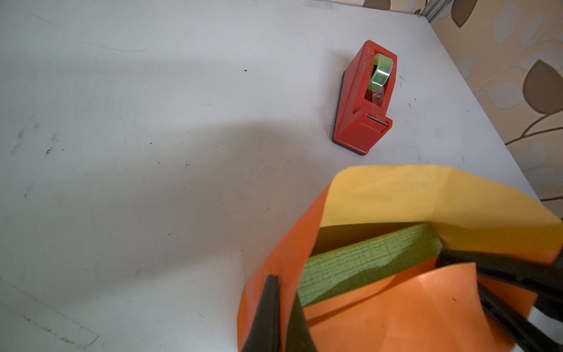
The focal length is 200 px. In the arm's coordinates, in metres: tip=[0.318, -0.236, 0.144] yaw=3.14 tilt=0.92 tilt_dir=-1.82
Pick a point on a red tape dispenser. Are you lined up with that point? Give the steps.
Red tape dispenser: at (362, 123)
Spot straight below the gripper: (241, 278)
Error right in the image ≈ 0.140 m
Error up in the image ≈ 0.172 m
Image right, in the arm's axes = (cos(yaw), sin(yaw)) = (cos(3.14), sin(3.14)) = (-1.000, 0.002)
Image up, in the arm's axes = (-sin(yaw), cos(yaw)) = (-0.002, -1.000)
Move = error right × image right + error up × image up = 0.140 × (-1.000, 0.002) + 0.172 × (-0.002, -1.000) = (-0.140, -0.172) m
Goal = tip + move = (0.318, -0.236) + (-0.140, -0.172) = (0.178, -0.408) m
Length of the move = √((-0.140)² + (-0.172)²) = 0.222 m
Lined up (within 0.02 m)? 0.222 ≥ 0.02, so no
